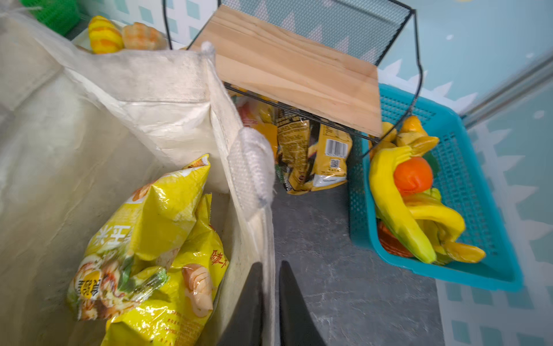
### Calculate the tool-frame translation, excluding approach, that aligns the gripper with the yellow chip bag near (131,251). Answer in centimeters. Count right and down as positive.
[-9.9, 2.6]

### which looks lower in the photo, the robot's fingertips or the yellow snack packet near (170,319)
the yellow snack packet near (170,319)

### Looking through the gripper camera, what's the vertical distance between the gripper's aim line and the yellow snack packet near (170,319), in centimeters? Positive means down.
6.0

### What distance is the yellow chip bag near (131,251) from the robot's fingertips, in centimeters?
10.9

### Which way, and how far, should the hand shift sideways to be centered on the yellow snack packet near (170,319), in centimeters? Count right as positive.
-6.8

